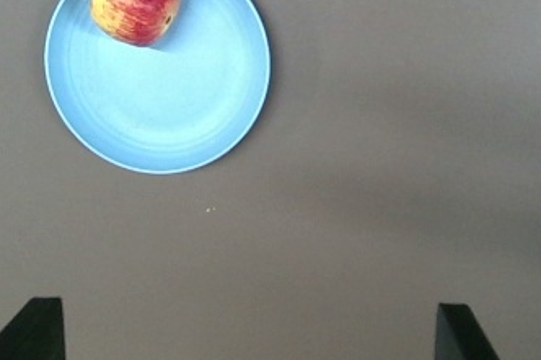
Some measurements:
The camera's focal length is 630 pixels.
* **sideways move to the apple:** Left by 0.11 metres.
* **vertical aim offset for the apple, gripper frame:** Up by 0.11 metres.
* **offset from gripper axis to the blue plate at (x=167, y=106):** Left by 0.10 metres, then up by 0.02 metres.
